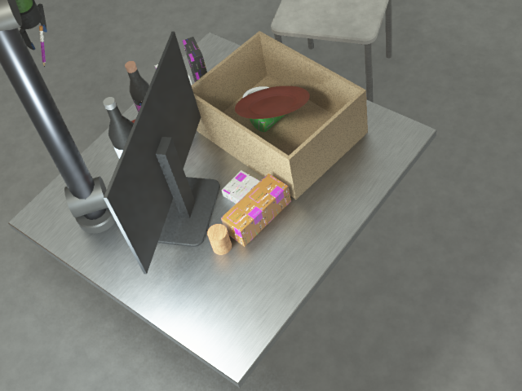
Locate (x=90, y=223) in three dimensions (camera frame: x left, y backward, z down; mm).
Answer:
(461, -2007, 76)

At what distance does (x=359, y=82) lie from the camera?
3.432m

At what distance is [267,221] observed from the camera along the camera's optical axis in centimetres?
195.7

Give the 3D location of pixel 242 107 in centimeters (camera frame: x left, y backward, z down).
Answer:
(5.0, -203.8, -24.0)

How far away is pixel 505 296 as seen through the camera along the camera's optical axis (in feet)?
8.848

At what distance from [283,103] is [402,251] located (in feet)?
3.530

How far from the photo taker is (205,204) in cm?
202.0

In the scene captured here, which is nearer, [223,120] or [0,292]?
[223,120]

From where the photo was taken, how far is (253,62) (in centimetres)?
220.7

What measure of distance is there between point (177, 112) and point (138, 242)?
1.227 feet

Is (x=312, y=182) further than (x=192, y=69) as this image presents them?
No

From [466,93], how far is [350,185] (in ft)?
4.994

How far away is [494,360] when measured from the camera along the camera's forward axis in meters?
2.563

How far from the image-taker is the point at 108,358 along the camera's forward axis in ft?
9.123

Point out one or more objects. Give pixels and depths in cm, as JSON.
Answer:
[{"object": "cylinder", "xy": [219, 239], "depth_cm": 187.5}, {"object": "box", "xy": [239, 186], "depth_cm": 201.7}]

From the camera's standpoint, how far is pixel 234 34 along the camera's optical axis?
12.314ft

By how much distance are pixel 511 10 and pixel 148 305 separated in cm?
254.0
